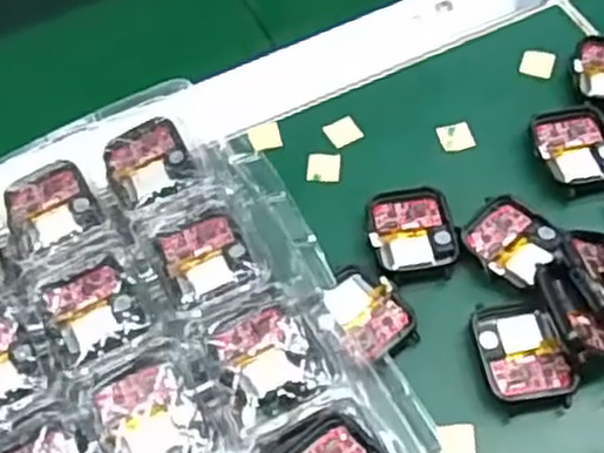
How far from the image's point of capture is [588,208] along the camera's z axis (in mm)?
373

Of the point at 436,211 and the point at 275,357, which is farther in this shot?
the point at 436,211

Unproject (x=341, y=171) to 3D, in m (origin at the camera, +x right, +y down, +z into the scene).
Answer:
(0.019, -0.027, 0.400)

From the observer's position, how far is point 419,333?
13.85 inches

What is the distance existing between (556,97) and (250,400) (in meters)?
0.22

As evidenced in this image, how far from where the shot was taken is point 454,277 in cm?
36.1

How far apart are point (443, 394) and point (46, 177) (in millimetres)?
203

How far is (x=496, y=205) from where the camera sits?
375mm

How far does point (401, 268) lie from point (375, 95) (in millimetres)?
107

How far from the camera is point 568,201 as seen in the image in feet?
1.24

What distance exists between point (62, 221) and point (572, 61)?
0.866ft

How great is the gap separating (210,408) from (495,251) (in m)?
0.14

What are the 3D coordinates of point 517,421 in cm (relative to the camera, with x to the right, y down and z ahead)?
(8.7, 7.9, 33.3)

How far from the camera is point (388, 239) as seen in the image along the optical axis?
37.2cm

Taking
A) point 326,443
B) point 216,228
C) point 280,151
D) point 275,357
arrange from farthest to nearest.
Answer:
point 280,151
point 216,228
point 275,357
point 326,443

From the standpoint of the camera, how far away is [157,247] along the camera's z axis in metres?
0.35

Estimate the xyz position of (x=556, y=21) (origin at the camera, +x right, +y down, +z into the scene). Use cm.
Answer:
(13.6, -11.0, 44.2)

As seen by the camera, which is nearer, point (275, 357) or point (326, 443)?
point (326, 443)

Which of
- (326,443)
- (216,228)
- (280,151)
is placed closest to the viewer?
(326,443)

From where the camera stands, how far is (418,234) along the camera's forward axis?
1.223ft

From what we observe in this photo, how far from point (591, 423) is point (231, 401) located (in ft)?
0.47

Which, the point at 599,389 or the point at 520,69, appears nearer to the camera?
the point at 599,389

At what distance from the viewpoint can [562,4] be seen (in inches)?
17.59
